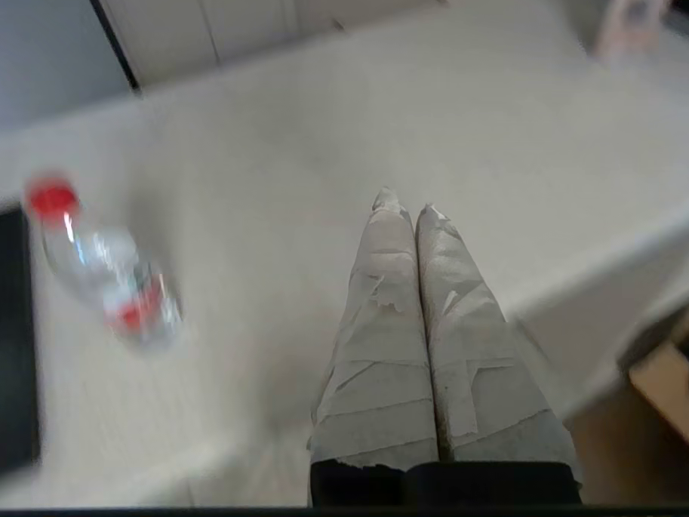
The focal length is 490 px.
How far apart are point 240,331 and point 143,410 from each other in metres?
0.116

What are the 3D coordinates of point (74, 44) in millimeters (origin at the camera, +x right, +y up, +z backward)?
(-913, 724, -1687)

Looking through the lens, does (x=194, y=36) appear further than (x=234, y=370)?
Yes

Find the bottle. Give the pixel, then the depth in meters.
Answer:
(105, 267), 0.411 meters

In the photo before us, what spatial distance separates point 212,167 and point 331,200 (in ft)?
0.582

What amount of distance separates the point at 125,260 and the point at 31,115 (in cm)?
172.0

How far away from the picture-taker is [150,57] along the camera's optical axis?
6.282 ft

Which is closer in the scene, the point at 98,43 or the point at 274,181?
the point at 274,181

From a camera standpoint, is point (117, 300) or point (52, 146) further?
point (52, 146)

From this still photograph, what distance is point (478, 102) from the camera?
28.13 inches

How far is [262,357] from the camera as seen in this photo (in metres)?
0.498

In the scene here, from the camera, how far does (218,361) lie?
49.9cm

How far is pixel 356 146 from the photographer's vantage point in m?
0.676

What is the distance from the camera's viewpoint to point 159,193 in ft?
2.119

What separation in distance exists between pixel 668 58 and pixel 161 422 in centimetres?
89.7

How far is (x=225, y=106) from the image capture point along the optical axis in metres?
0.748

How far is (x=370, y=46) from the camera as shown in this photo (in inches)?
32.27

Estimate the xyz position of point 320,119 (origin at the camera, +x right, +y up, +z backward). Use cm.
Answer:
(-3.4, 20.3, -71.4)
